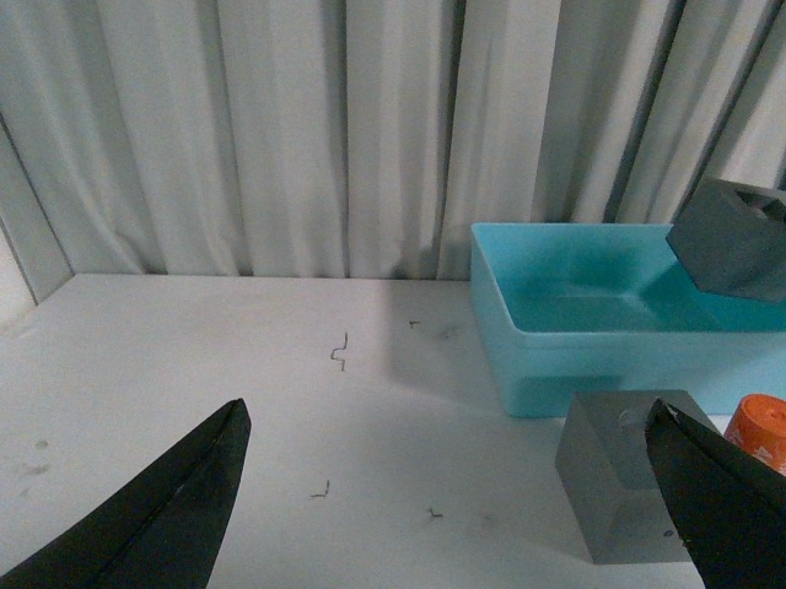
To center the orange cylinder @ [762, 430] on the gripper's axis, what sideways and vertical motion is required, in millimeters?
Right by 249 mm, down by 178 mm
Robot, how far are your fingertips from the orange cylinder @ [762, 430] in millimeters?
Approx. 351 mm
